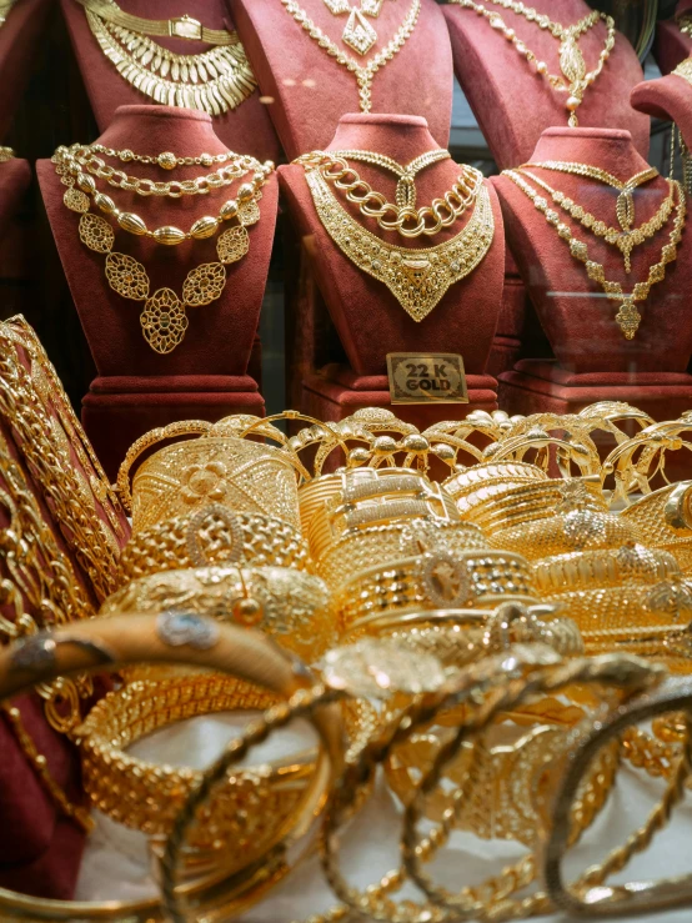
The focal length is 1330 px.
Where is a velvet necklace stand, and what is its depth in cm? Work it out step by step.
Location: (116, 319)
Edges: (161, 106), (164, 424)
Size in the image = √((164 - 161)² + (424 - 106)²) = 318 px
Physical size ≈ 26.0 cm
Distance from the camera = focal length × physical size / size in the image = 1330 × 26.0 / 318 = 108.7 cm
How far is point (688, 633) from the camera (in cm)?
75.4
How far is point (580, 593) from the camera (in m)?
0.796
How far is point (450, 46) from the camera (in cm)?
123.1
